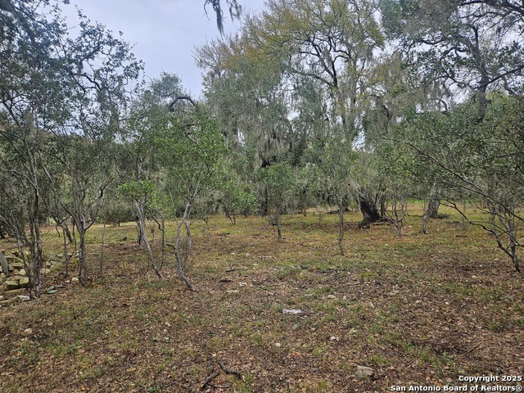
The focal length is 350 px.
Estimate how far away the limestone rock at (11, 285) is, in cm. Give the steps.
Edge pixels: (2, 286), (19, 284)
Real size ≈ 27.4 cm
Size in pixels = √((19 - 2)² + (286 - 284)²) = 17 px
Depth = focal length × real size / size in pixels = 350 × 27.4 / 17 = 564.1 cm
